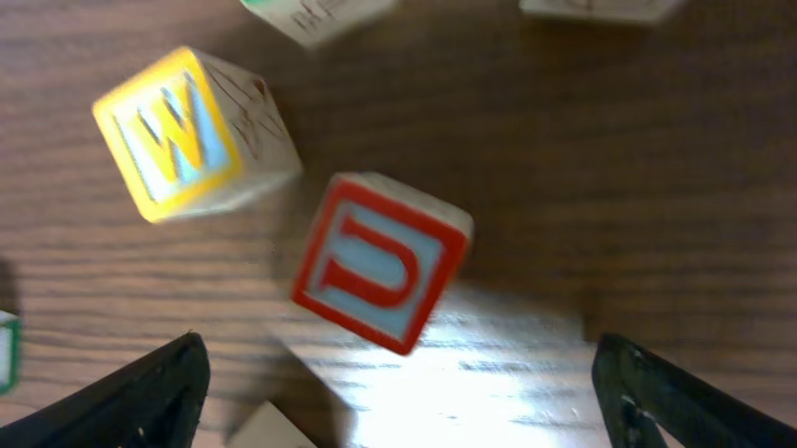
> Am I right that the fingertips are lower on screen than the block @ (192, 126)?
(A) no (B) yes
(B) yes
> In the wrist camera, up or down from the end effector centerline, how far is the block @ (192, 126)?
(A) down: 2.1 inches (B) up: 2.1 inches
(B) up: 2.1 inches
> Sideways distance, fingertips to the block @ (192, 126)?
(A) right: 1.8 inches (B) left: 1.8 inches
(B) left: 1.8 inches
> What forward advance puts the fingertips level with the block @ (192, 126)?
0.7 inches
